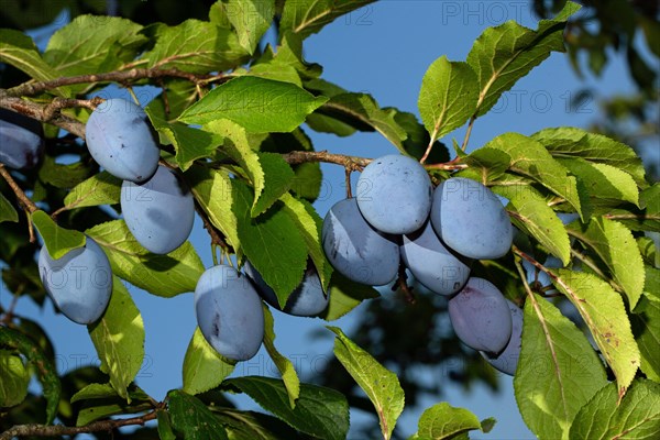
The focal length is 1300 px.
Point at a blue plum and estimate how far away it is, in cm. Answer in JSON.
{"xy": [229, 312], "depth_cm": 54.9}
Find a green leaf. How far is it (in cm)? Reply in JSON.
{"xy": [255, 105], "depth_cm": 52.7}
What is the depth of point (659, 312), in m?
0.581
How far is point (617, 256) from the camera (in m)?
0.544
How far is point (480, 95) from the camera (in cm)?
58.0
